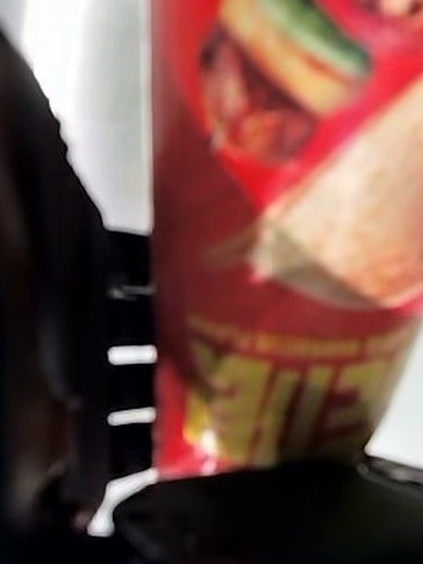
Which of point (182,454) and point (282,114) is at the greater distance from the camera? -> point (182,454)
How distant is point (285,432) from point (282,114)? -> about 53 mm
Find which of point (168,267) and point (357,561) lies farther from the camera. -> point (168,267)
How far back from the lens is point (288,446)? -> about 76 mm
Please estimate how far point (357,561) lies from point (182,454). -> about 41 mm
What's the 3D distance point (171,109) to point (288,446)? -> about 62 mm
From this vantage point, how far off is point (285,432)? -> about 75 mm
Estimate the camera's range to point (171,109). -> about 73 mm
